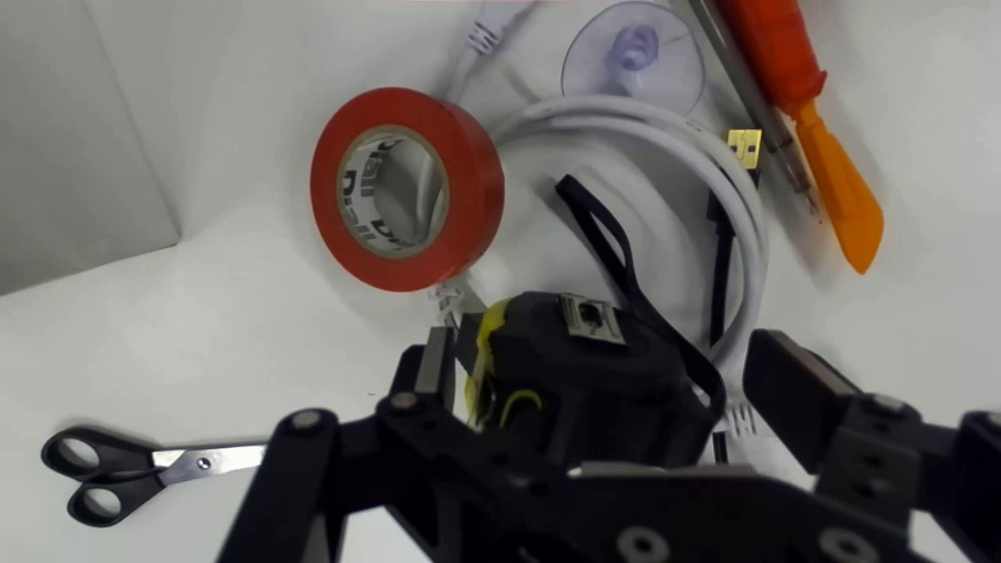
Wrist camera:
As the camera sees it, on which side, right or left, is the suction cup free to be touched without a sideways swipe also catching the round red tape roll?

Right.

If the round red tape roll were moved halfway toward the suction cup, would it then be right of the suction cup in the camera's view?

No.

